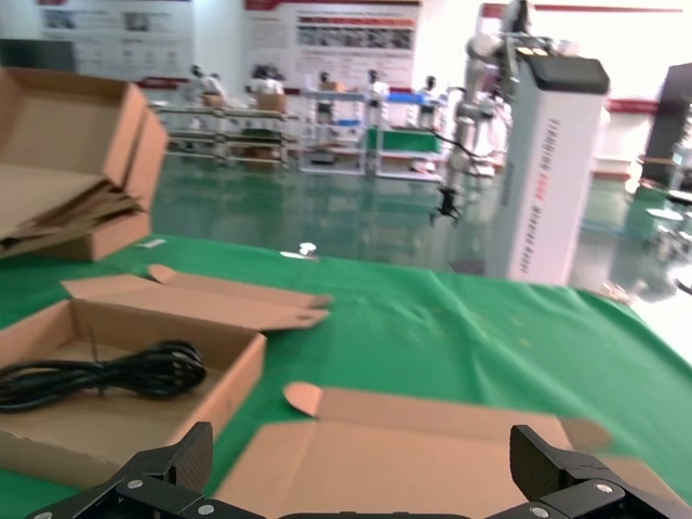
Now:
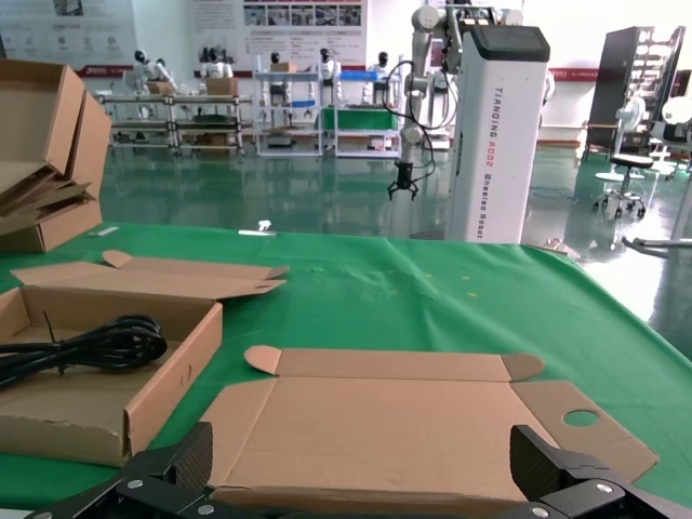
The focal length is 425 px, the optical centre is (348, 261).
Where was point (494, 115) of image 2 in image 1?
[546, 146]
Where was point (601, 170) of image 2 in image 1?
[654, 206]
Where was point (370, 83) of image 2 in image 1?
[416, 106]
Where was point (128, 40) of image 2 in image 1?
[186, 55]
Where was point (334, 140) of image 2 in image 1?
[376, 159]
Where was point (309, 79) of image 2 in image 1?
[356, 99]
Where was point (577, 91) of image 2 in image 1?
[630, 123]
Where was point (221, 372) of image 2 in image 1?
[259, 409]
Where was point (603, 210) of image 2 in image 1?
[656, 249]
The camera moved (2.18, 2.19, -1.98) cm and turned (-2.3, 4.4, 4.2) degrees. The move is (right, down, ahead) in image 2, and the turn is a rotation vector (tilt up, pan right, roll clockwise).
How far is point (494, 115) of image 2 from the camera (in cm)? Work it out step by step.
In image 1: (546, 146)
Lens distortion: small
Corrected for the turn = (546, 146) rotated by (2.3, -4.4, -4.2) degrees = (500, 119)
Shift in x = 500 - 494 = 6 px, too small to triangulate
Estimated depth ≈ 154.9 cm
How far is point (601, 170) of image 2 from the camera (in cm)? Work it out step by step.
In image 1: (654, 206)
Lens distortion: small
Corrected for the turn = (654, 206) rotated by (2.3, -4.4, -4.2) degrees = (604, 172)
Shift in x = 604 - 601 = 3 px, too small to triangulate
Estimated depth ≈ 493.6 cm
